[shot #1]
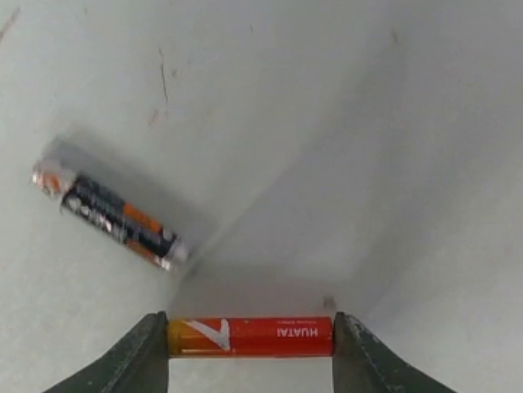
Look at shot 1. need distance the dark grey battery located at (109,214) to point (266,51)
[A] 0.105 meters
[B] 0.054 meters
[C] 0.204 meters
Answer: [B] 0.054 meters
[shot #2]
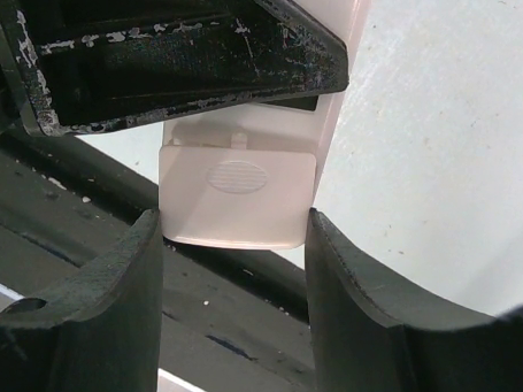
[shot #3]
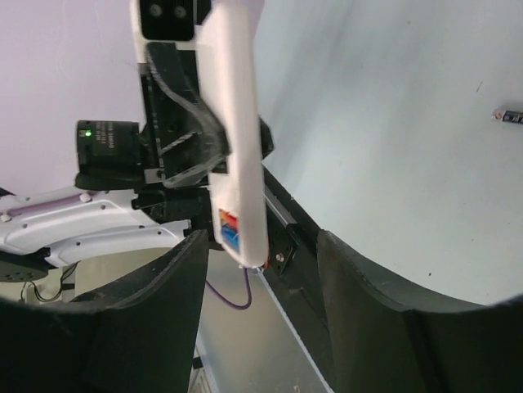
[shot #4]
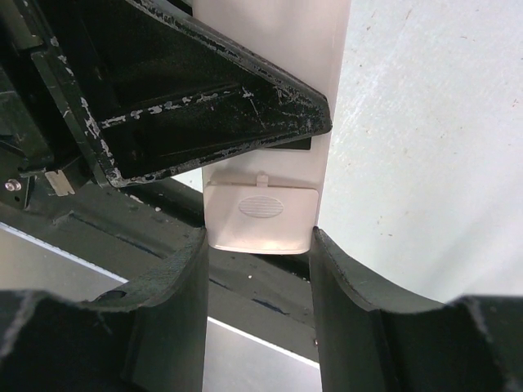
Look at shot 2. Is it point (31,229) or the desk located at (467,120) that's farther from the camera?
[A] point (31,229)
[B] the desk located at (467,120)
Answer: [A] point (31,229)
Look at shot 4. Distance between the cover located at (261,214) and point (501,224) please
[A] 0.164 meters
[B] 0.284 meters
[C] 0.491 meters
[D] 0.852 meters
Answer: [B] 0.284 meters
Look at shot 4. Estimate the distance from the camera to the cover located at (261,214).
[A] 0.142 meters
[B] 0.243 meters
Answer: [A] 0.142 meters
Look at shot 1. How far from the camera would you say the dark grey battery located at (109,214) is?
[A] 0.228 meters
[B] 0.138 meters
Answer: [B] 0.138 meters
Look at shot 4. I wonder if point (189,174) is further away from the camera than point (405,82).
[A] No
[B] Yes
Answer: [B] Yes
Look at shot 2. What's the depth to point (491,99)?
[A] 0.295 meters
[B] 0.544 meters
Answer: [A] 0.295 meters
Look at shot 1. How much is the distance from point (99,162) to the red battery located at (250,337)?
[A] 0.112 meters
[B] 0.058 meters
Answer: [B] 0.058 meters
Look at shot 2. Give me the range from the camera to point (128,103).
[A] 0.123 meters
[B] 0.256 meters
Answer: [A] 0.123 meters
